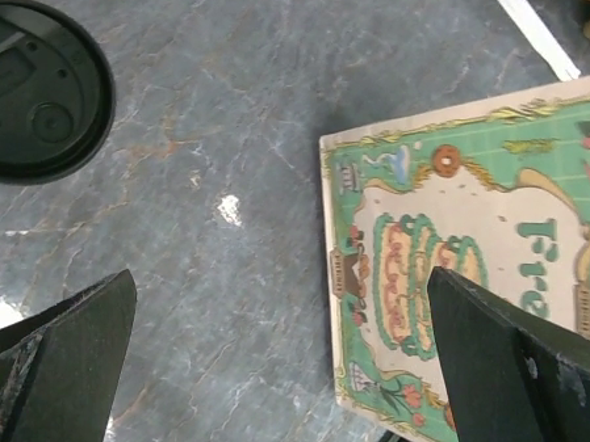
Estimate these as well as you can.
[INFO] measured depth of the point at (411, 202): 32.5 cm
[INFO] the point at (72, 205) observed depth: 33.6 cm
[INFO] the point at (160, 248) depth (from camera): 36.0 cm
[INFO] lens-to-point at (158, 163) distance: 35.9 cm
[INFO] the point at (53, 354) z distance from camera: 9.7 cm
